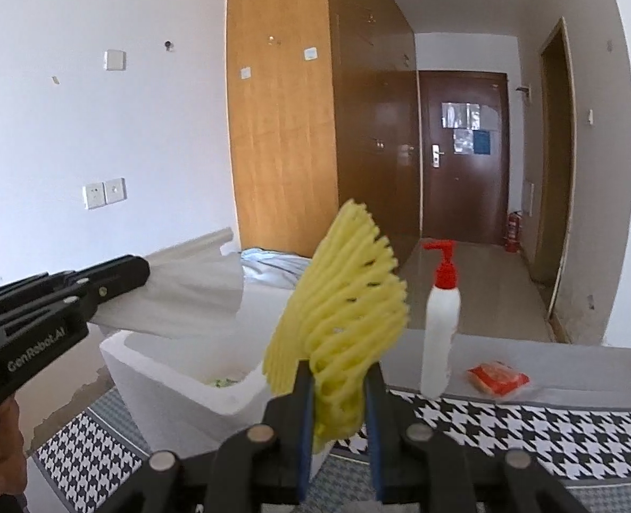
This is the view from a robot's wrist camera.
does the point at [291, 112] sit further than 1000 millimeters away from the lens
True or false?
true
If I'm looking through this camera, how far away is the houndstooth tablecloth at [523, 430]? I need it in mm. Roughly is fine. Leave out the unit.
272
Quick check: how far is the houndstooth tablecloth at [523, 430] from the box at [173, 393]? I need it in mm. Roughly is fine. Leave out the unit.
354
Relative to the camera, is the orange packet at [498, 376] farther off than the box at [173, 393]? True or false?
true
